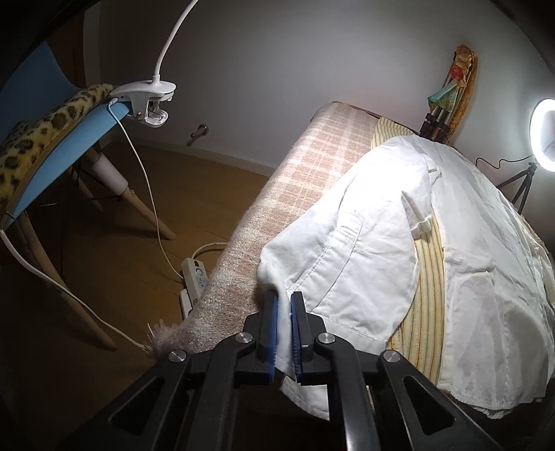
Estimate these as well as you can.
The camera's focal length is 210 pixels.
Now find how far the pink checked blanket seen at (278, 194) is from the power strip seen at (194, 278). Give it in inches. Around 16 inches.
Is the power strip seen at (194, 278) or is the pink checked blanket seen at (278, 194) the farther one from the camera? It's the power strip.
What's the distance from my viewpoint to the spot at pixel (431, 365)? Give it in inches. Close to 4 inches.
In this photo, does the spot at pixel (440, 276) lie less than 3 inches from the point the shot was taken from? no
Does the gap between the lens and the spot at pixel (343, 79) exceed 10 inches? yes
